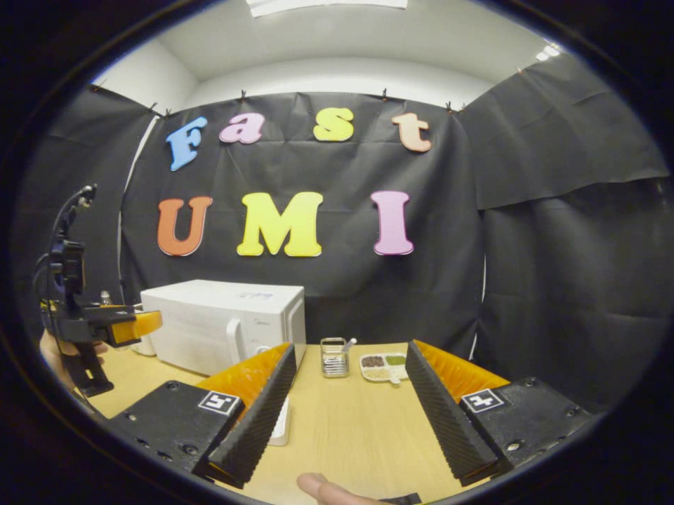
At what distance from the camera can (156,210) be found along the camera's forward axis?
2.617 feet

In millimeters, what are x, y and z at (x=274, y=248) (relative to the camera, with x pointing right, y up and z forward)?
(-248, 18, 863)

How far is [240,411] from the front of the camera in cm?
6.3

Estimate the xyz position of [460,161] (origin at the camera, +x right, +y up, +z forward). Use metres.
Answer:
(0.606, 0.516, 0.908)

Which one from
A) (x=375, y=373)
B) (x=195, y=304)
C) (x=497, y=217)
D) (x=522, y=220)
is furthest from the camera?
(x=497, y=217)

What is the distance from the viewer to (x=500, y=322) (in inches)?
27.33

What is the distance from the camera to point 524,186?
1.973 feet

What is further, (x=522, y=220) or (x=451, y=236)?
(x=451, y=236)

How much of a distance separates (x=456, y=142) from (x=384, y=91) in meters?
0.520

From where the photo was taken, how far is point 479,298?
0.846m

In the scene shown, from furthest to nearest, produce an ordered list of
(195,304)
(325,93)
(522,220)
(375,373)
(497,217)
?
(325,93), (497,217), (522,220), (375,373), (195,304)

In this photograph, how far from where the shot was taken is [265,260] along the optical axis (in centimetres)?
85.7

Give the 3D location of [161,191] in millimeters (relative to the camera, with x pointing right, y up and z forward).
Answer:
(-851, 340, 806)

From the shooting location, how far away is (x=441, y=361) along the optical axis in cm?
10.8

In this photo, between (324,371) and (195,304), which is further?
(324,371)

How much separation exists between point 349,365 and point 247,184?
0.875m

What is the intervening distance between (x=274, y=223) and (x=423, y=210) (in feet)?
2.020

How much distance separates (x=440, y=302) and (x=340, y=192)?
668 millimetres

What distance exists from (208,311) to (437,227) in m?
0.889

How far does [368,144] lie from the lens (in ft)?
2.981

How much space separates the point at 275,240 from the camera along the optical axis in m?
0.867

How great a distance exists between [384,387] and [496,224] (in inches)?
32.82
